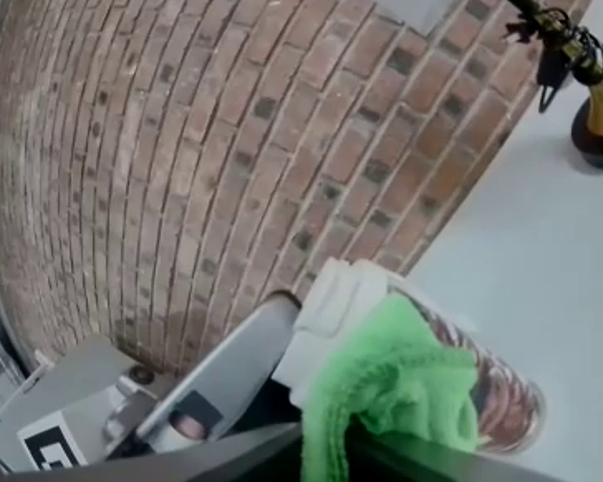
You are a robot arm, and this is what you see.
Of the two, the cloth near column 380, row 403 and the surface at column 517, row 294, which is closest to the camera? cloth near column 380, row 403
Need depth of the surface at column 390, row 187 from the camera. Answer in m. Leave out the unit. 0.459
Which is closest to the camera between the surface at column 496, row 113 and the surface at column 191, row 120? surface at column 496, row 113
In this picture, how far from the camera is the surface at column 386, row 433? Answer in m. Leave out the unit. 0.076
Where along the depth axis is the surface at column 340, row 128, counting from the camera? Answer in m. Leave out the unit. 0.448
Compute the depth of the surface at column 139, row 113 in camera coordinates. Answer in m. Leave out the unit. 0.512
What distance separates the surface at column 139, row 113 from the cloth near column 380, row 403? Answer in m. Leave out the unit. 0.684
